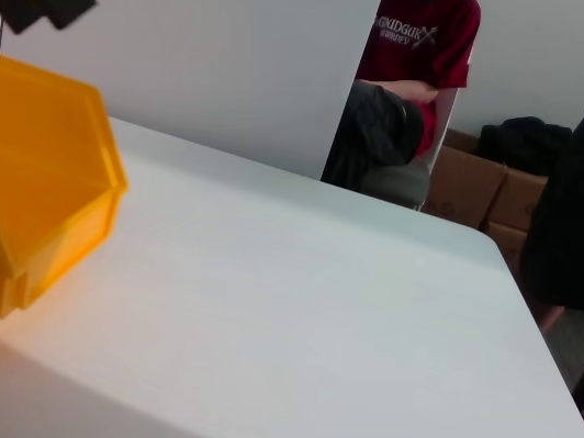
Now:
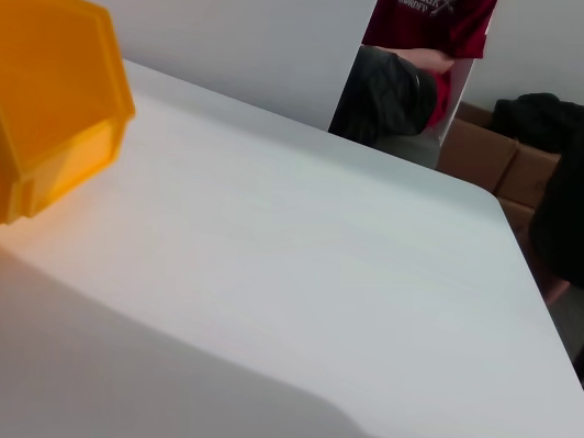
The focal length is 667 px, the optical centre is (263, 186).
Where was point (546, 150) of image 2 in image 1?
[534, 173]
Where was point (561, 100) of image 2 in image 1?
[546, 123]
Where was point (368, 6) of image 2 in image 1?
[353, 55]
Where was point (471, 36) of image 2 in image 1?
[454, 67]
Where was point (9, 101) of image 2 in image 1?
out of view
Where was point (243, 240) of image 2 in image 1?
[241, 309]
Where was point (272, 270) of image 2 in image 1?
[273, 341]
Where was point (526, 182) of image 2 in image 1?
[516, 206]
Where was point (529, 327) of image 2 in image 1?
[535, 383]
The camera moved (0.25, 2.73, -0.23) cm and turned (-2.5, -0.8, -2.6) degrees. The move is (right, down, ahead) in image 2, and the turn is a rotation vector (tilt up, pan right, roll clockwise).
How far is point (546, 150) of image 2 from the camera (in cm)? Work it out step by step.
In image 1: (534, 173)
Lens distortion: small
Without the rotation = (534, 173) rotated by (2.5, 0.8, 2.6) degrees = (546, 156)
Shift in y = 156 - 150 = 6 px, too small to triangulate
Estimated depth ≈ 259.4 cm
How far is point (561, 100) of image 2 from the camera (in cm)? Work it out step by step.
In image 1: (546, 123)
Lens distortion: small
Without the rotation = (546, 123) rotated by (2.5, 0.8, 2.6) degrees = (562, 106)
Shift in y = 106 - 100 = 6 px, too small to triangulate
Estimated depth ≈ 280.9 cm
